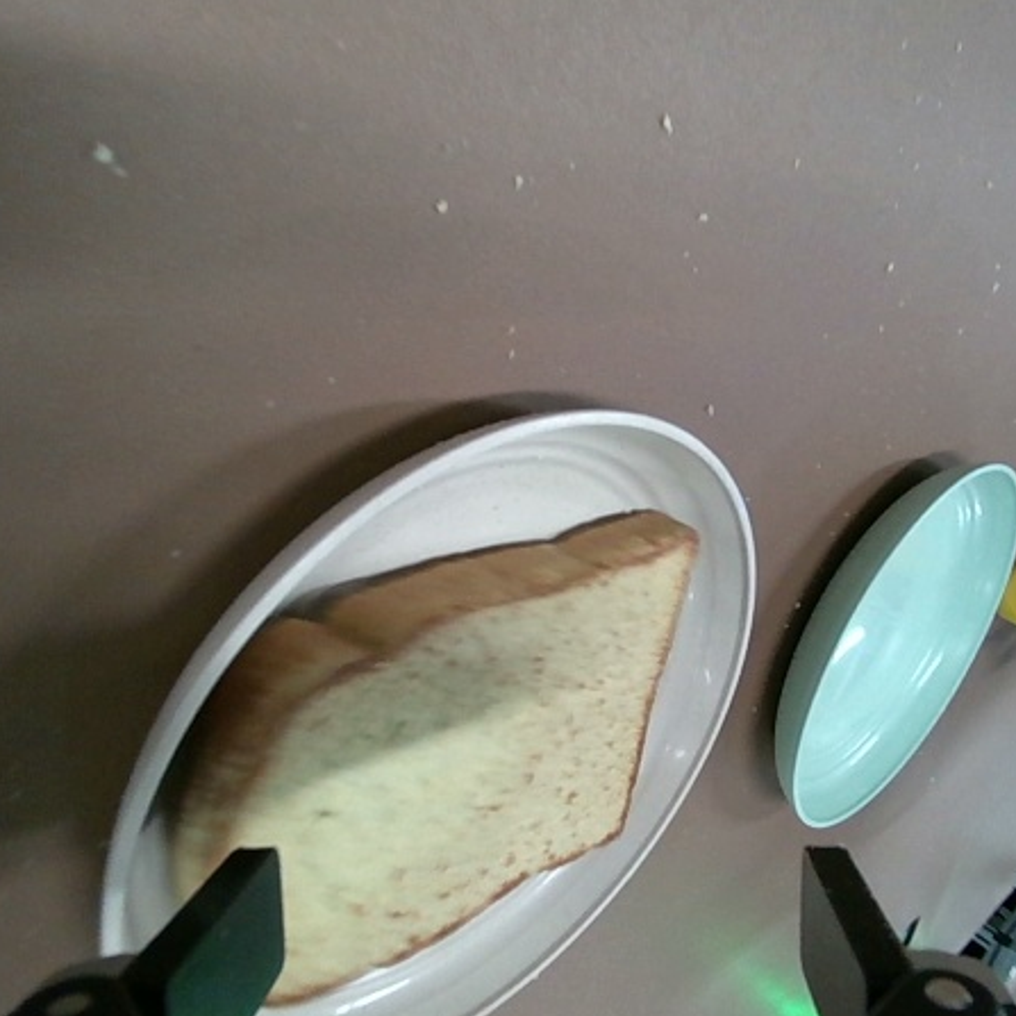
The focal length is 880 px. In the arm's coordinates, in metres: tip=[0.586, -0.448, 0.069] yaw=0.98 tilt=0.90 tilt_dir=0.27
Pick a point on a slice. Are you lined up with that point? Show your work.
Slice: at (439, 748)
Spot straight below the gripper: (379, 708)
Offset right in the image ≈ 0.012 m
Offset up in the image ≈ -0.023 m
Image right, in the arm's axes = (cos(yaw), sin(yaw)) = (cos(0.98), sin(0.98)) = (0.557, 0.830)
Image up, in the arm's axes = (-sin(yaw), cos(yaw)) = (-0.830, 0.557)
Move = offset right × image right + offset up × image up = 0.012 × (0.557, 0.830) + (-0.023) × (-0.830, 0.557) = (0.026, -0.003) m
Goal = tip + move = (0.586, -0.448) + (0.026, -0.003) = (0.612, -0.451) m
Length of the move = √(0.026² + (-0.003)²) = 0.026 m
Lined up (within 0.02 m)? 0.026 ≥ 0.02, so no
